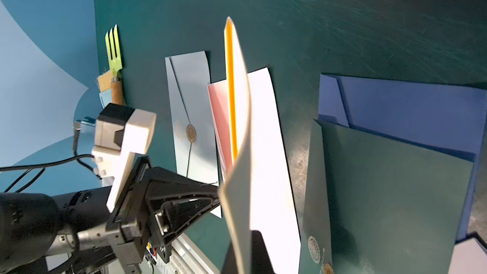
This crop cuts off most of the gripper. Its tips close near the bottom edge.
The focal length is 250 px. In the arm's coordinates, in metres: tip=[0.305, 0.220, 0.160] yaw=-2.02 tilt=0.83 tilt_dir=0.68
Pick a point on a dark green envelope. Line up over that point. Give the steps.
Dark green envelope: at (396, 186)
Where the gripper would land: (372, 152)
Offset right in the picture ≈ 0.018 m
Offset up in the picture ≈ -0.020 m
Picture right, in the arm's axes = (cos(yaw), sin(yaw)) = (cos(-2.02), sin(-2.02)) = (-0.434, -0.901)
Picture up, in the arm's axes = (-sin(yaw), cos(yaw)) = (0.901, -0.434)
Move = offset right × picture right + offset up × picture up = 0.018 × (-0.434, -0.901) + (-0.020) × (0.901, -0.434) = (-0.026, -0.008) m
Goal = tip + move = (0.305, 0.220) + (-0.026, -0.008) = (0.279, 0.212) m
Length of the move = √((-0.026)² + (-0.008)²) = 0.027 m
Lined up before moving (within 0.02 m)? 0.027 ≥ 0.02, so no
